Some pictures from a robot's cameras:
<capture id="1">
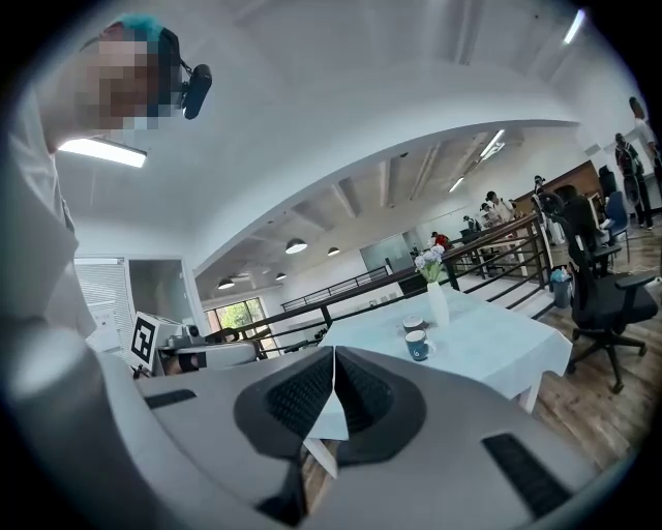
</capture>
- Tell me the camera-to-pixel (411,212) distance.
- Approximately 5.97 metres
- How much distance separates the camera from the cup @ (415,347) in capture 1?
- Approximately 0.46 metres
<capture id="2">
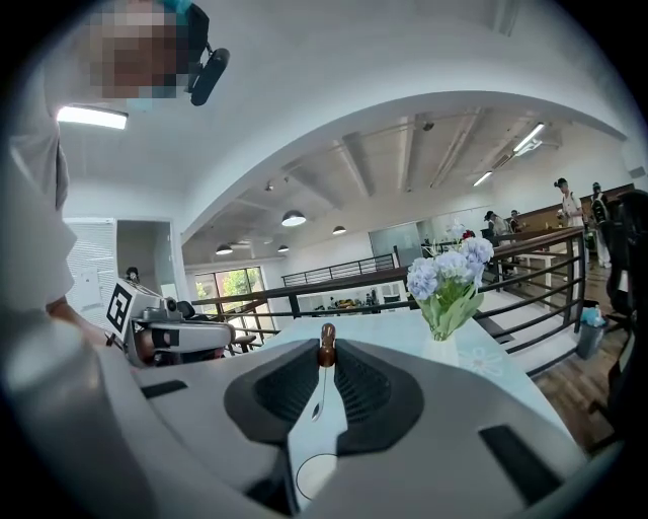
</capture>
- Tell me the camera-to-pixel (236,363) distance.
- Approximately 0.06 metres
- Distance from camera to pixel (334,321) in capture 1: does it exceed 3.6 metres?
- No
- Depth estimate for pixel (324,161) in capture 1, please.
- Approximately 1.50 metres
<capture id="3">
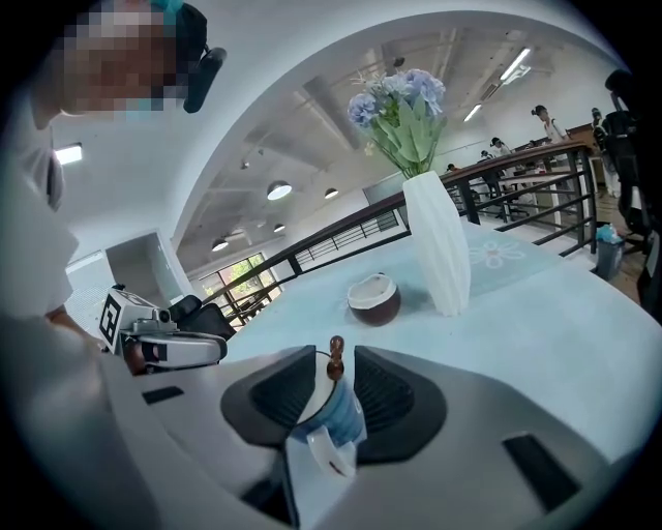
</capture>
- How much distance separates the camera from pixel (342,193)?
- Approximately 5.60 metres
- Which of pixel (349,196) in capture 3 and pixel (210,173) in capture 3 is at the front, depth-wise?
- Pixel (210,173) in capture 3
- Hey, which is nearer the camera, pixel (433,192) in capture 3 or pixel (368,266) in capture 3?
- Pixel (433,192) in capture 3
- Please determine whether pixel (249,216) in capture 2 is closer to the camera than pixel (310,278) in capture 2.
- Yes
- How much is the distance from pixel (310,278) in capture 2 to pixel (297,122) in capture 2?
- Approximately 6.03 metres
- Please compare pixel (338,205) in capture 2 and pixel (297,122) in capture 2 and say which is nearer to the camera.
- Pixel (297,122) in capture 2
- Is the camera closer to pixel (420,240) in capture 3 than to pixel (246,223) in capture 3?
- Yes
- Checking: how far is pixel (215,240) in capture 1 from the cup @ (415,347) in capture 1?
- Approximately 2.62 metres
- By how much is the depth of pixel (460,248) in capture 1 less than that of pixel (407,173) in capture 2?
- 3.00 metres
